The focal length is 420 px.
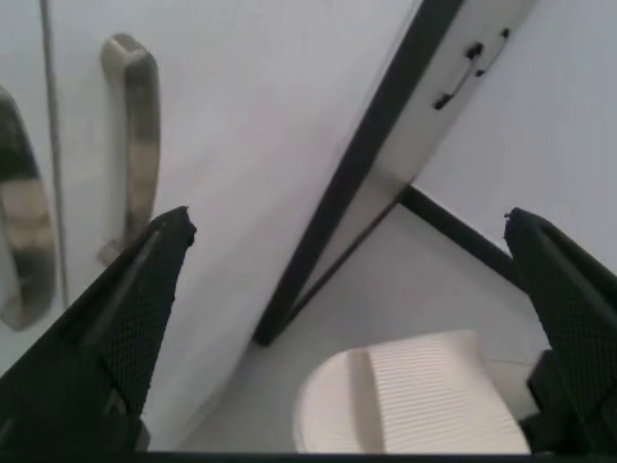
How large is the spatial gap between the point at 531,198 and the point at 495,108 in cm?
30.3

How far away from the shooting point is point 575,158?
3.455ft

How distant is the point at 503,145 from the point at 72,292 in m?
1.133

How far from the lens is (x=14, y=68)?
0.444 ft

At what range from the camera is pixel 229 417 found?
0.737 metres

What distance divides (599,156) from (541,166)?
0.138 meters

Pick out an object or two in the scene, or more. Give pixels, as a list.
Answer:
- handles [136, 142]

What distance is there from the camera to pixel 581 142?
1.027m

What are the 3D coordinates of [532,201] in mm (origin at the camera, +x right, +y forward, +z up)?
(640, 1172, 86)

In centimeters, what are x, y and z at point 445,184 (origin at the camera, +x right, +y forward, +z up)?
(40.0, 121.3, 13.7)

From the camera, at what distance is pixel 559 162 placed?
3.546ft

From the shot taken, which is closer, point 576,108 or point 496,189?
point 576,108

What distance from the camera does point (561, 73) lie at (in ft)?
3.187

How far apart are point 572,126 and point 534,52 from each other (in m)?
0.224

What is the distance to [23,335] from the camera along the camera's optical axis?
0.621 ft

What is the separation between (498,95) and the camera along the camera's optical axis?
1027 mm
